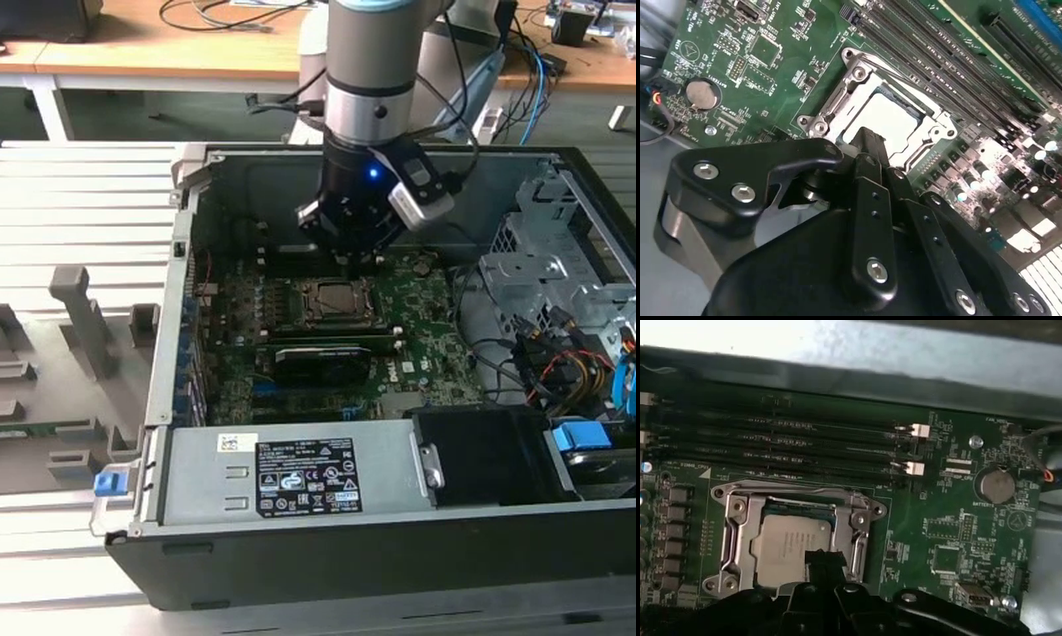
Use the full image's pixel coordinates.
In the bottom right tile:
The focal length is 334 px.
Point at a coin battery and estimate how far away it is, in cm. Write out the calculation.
Pixel: (996, 483)
Edges: (980, 486), (1015, 486)
Size in the image = 1015 - 980 = 35 px
Physical size ≈ 2.1 cm
Depth = focal length * physical size / size in the image = 334 * 2.1 / 35 = 20.0 cm
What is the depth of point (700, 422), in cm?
19.3
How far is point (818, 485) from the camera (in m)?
0.195
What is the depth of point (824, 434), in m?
0.193
